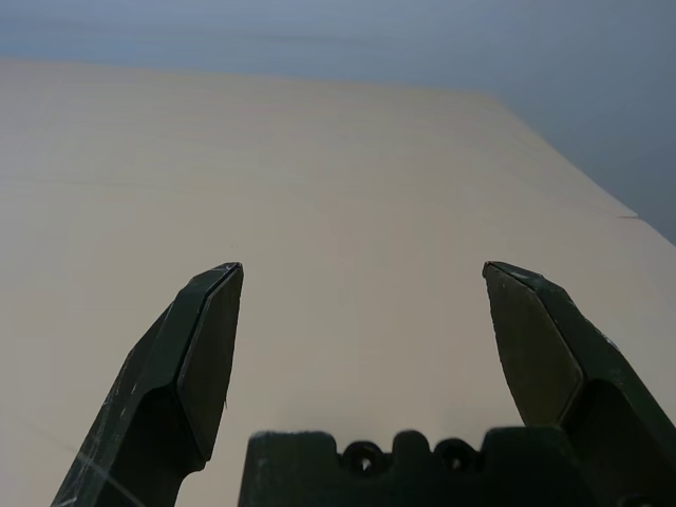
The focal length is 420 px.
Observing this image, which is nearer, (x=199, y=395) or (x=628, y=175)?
(x=199, y=395)

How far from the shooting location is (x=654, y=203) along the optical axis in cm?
87.1

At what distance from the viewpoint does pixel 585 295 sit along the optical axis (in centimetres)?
29.2

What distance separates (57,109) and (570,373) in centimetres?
68.9

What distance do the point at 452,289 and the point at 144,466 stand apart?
24.9 centimetres

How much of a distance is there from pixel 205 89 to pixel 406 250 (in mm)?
494

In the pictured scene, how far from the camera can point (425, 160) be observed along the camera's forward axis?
50.5 centimetres

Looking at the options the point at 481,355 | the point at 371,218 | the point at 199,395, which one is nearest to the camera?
the point at 199,395

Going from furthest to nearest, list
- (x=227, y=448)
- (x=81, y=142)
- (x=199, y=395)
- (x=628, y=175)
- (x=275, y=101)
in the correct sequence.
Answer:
(x=628, y=175)
(x=275, y=101)
(x=81, y=142)
(x=227, y=448)
(x=199, y=395)

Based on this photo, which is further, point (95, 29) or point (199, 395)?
point (95, 29)

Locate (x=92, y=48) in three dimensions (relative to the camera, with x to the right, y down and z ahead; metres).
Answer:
(-0.385, -0.332, 0.664)

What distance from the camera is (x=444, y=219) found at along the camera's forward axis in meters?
0.379

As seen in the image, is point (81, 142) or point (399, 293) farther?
point (81, 142)

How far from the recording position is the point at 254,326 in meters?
0.250

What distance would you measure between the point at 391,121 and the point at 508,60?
25.8 centimetres

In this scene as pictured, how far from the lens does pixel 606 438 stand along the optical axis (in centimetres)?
7.4

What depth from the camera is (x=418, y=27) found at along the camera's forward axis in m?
0.664

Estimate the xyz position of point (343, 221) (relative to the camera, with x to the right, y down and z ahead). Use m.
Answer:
(0.011, -0.029, 0.369)

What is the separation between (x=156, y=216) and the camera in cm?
36.1

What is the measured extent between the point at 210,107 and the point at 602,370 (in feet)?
2.040

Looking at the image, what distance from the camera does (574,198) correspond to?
0.436 m

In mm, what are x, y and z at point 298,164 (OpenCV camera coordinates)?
(-38, -102, 474)

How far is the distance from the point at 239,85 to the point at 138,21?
0.580 ft
